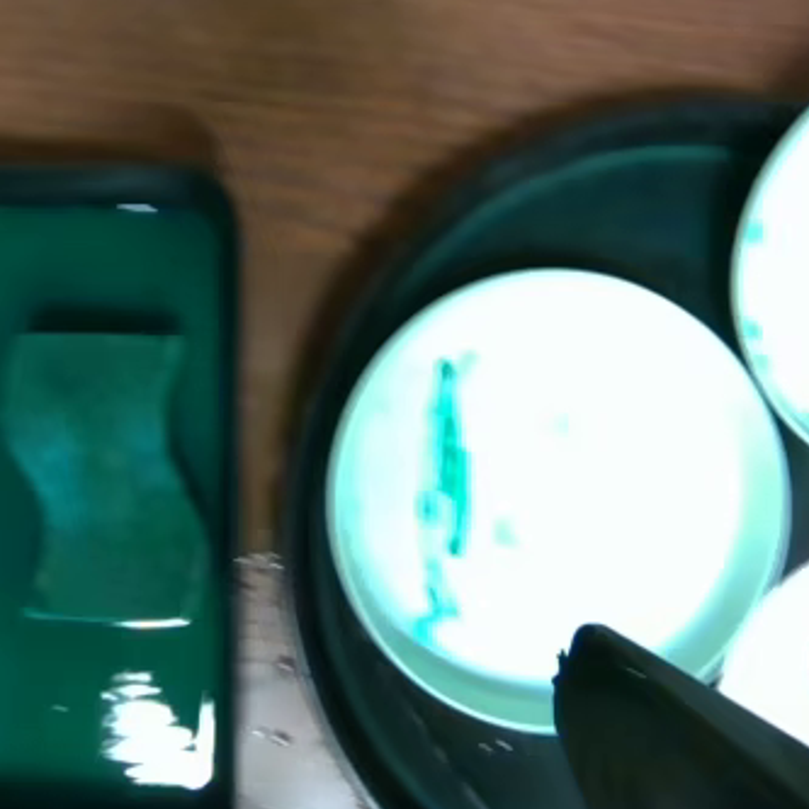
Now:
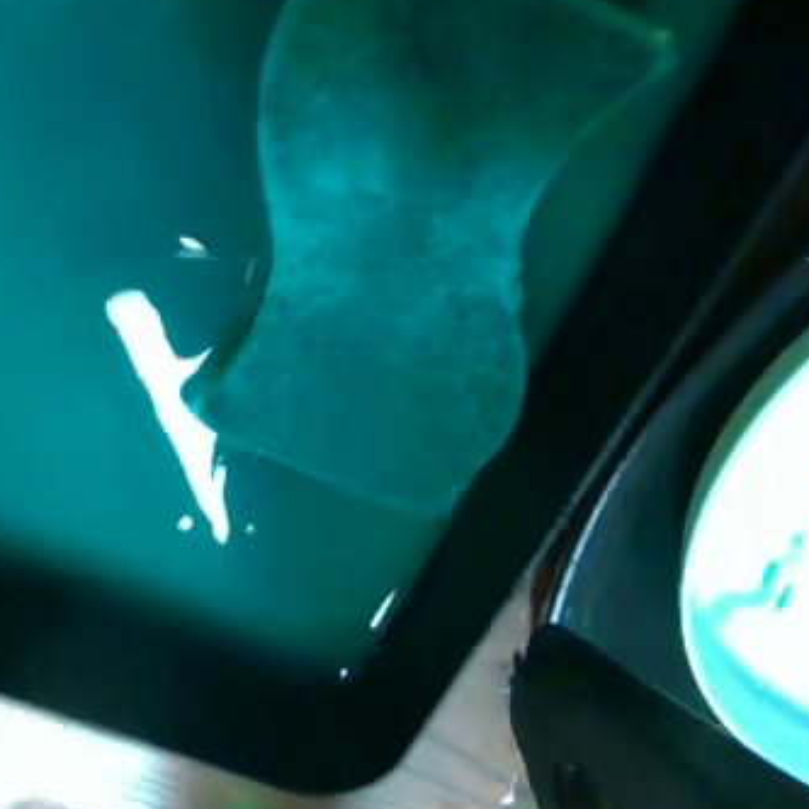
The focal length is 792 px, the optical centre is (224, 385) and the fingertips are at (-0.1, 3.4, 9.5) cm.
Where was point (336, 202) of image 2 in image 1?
[58, 464]
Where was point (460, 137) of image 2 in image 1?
[95, 411]
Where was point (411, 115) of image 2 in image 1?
[74, 411]
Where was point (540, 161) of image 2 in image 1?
[144, 407]
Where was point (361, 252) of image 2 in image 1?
[79, 486]
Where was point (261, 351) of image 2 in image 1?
[53, 559]
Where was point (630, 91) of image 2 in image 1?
[165, 364]
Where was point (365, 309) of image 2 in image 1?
[94, 516]
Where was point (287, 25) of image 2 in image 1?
[5, 393]
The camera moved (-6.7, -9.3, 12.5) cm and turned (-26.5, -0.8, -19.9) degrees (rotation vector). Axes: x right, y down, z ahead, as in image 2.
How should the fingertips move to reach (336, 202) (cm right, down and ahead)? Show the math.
Same point in image 1: (58, 464)
Lens distortion: small
With the camera's turn undone = (58, 464) rotated by (26.5, 0.8, 19.9) degrees = (106, 25)
Parallax in x = 106 − 336 = -230 px
Pixels from centre = 106 − 224 = -118 px
Depth = (focal length × move right − pixels from centre × move ahead) ÷ parallax = (792 × (-6.7) − (-118) × 12.5) ÷ (-230) = (-5306.4 − (-1475)) ÷ (-230) = -3831.4 ÷ (-230) = 16.7 cm
Right of the camera = (x − centre x) × depth ÷ focal length = (336 − 224) × 16.7 ÷ 792 = 2.4 cm
Down from the camera = (y − centre y) × depth ÷ focal length = (202 − 385) × 16.7 ÷ 792 = -3.9 cm
From the fingertips = (right, down, depth) − fingertips = (2.4, -3.9, 16.7) − (-0.1, 3.4, 9.5) = (2.5, -7.3, 7.2) cm
If I closed now, would that point be between the fingertips? no
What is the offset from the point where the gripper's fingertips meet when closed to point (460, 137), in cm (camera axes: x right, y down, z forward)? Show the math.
Same point in image 1: (95, 411)
Lens distortion: small
With the camera's turn undone = (95, 411) rotated by (26.5, 0.8, 19.9) degrees = (160, -21)
Parallax in x = 160 − 460 = -300 px
Pixels from centre = 160 − 224 = -64 px
Depth = (focal length × move right − pixels from centre × move ahead) ÷ parallax = (792 × (-6.7) − (-64) × 12.5) ÷ (-300) = (-5306.4 − (-800)) ÷ (-300) = -4506.4 ÷ (-300) = 15.0 cm
Right of the camera = (x − centre x) × depth ÷ focal length = (460 − 224) × 15.0 ÷ 792 = 4.5 cm
Down from the camera = (y − centre y) × depth ÷ focal length = (137 − 385) × 15.0 ÷ 792 = -4.7 cm
From the fingertips = (right, down, depth) − fingertips = (4.5, -4.7, 15.0) − (-0.1, 3.4, 9.5) = (4.6, -8.1, 5.5) cm
If I closed now, would that point be between the fingertips? no
